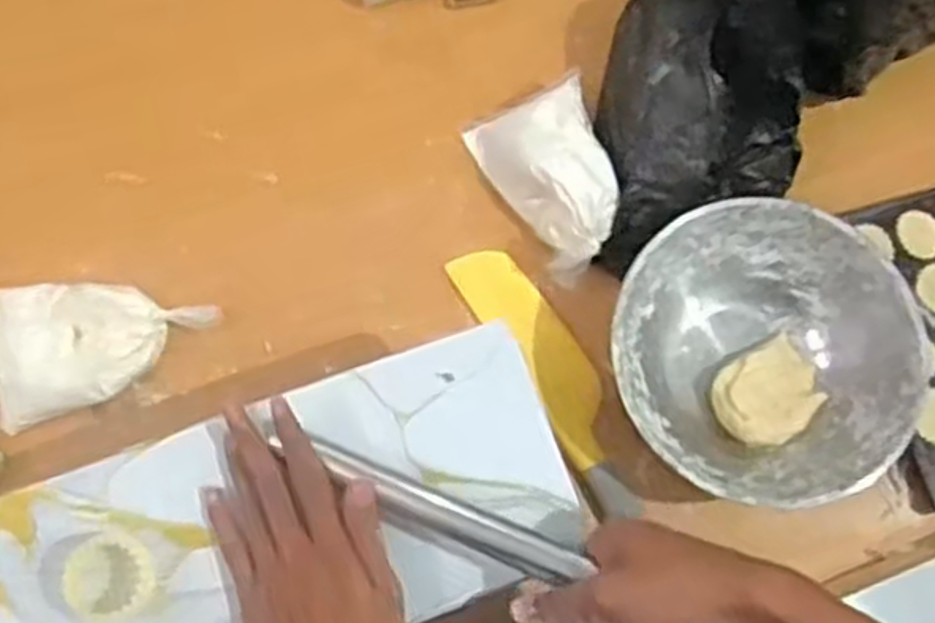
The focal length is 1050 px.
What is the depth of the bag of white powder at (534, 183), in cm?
82.1
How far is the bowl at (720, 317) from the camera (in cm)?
77.3
